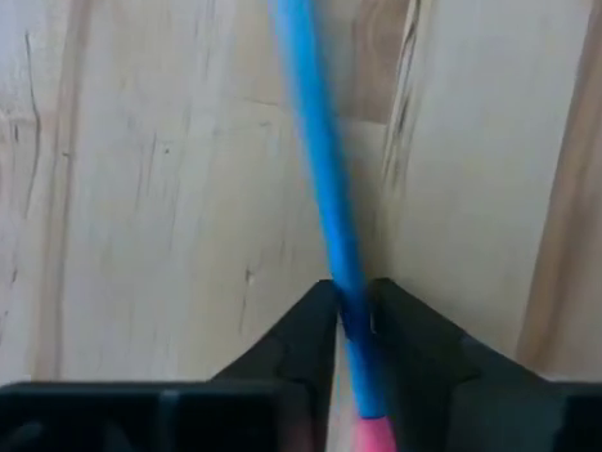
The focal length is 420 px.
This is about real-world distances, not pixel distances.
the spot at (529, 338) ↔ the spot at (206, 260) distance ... 7 cm
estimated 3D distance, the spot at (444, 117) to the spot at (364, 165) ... 2 cm
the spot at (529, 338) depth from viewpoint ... 9 cm
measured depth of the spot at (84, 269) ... 10 cm
